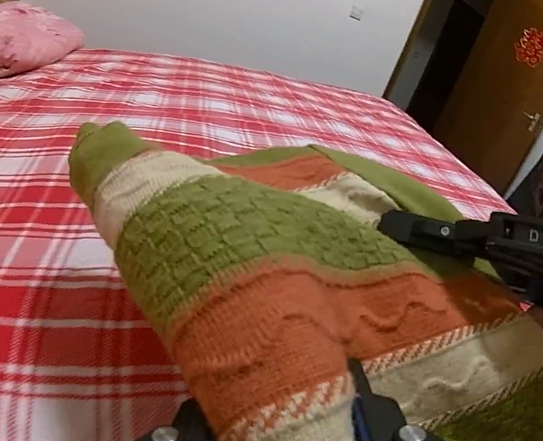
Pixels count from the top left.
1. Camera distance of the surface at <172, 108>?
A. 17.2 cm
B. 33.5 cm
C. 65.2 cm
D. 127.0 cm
C. 65.2 cm
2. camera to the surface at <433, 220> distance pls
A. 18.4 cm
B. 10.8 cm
A. 18.4 cm
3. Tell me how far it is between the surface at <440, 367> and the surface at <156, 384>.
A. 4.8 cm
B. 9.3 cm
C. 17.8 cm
C. 17.8 cm
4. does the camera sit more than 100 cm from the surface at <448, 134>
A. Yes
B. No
A. Yes
